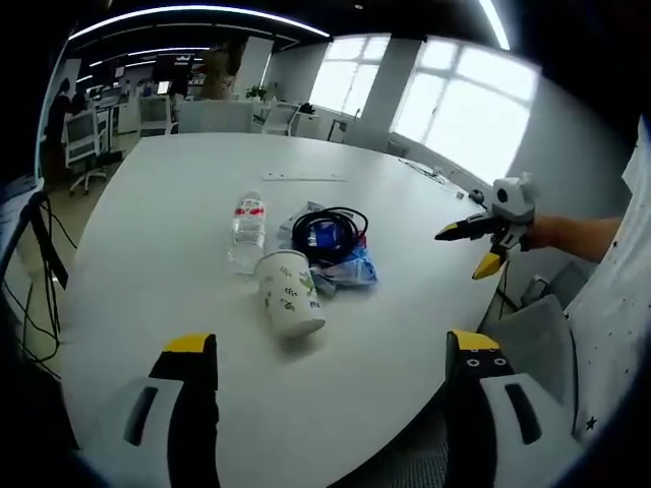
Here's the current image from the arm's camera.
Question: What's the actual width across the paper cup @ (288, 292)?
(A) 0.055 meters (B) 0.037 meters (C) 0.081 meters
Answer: (A)

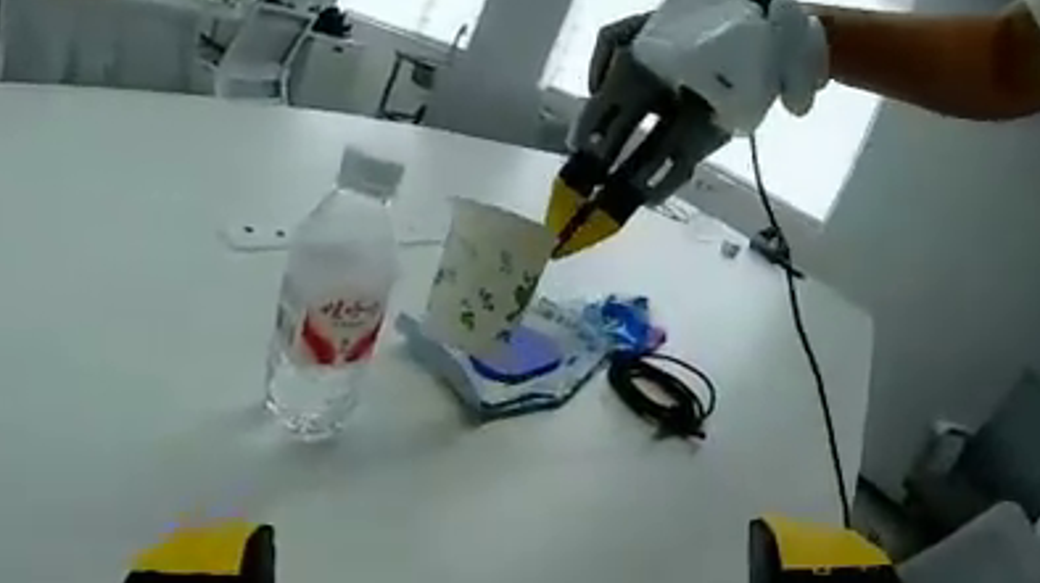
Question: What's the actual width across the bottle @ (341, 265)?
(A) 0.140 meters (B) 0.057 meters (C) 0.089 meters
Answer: (B)

